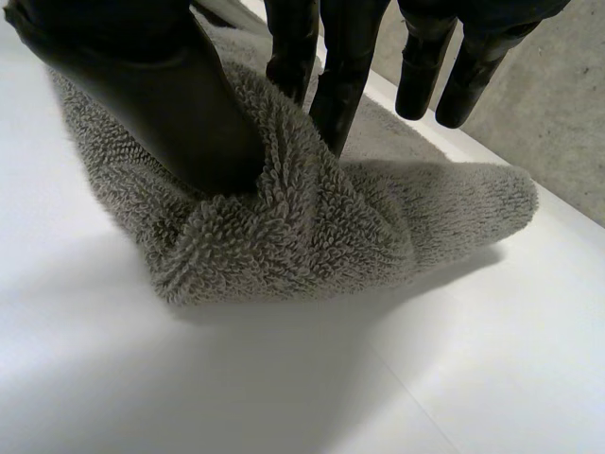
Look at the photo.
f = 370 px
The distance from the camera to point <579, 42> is 51 centimeters.
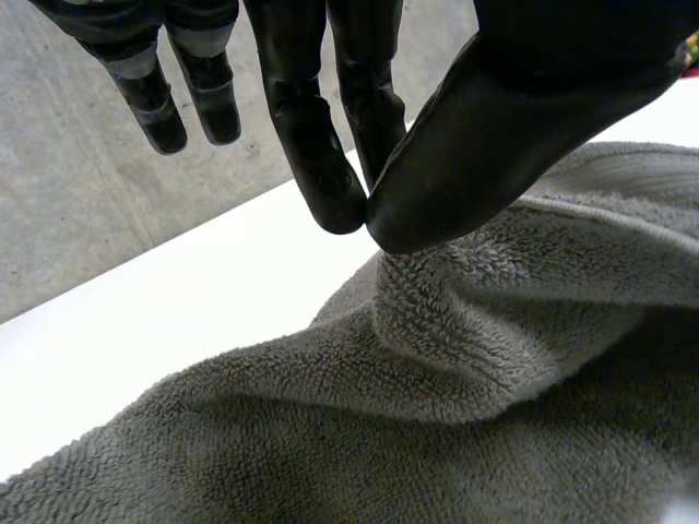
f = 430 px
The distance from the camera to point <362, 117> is 14 centimeters.
